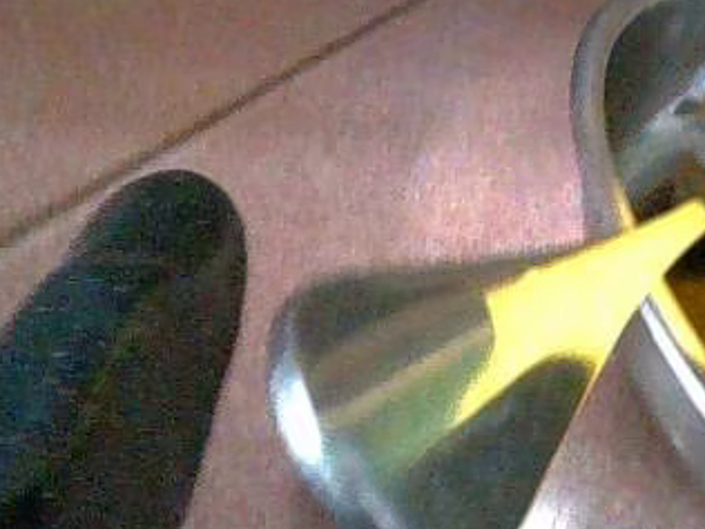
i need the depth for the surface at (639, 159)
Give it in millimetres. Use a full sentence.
Along the camera's viewing axis, the surface at (639, 159) is 166 mm out.

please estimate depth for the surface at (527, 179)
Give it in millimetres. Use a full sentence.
In this image, the depth of the surface at (527, 179) is roughly 171 mm.

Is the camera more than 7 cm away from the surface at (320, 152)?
yes

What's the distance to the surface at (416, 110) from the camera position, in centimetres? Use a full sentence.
The range from the camera to the surface at (416, 110) is 17.4 cm.

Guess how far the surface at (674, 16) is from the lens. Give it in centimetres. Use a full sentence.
The camera is separated from the surface at (674, 16) by 17.7 cm.

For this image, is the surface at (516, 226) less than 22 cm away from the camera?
yes

